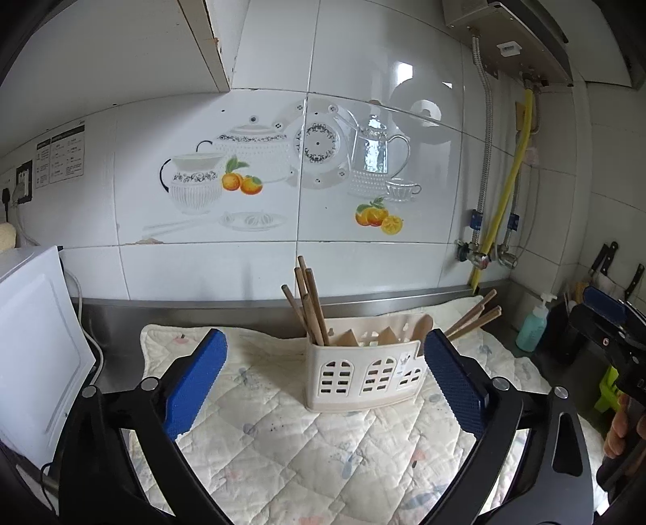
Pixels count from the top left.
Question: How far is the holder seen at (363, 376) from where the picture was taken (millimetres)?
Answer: Its depth is about 316 mm.

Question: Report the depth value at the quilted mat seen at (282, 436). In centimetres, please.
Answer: The depth is 28.6 cm.

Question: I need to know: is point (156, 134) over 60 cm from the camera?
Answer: no

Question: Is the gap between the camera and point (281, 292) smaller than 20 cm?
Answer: no

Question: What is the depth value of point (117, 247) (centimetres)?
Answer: The camera is 32.9 cm from point (117, 247).

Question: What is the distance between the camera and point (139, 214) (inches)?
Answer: It's roughly 12.8 in from the lens.

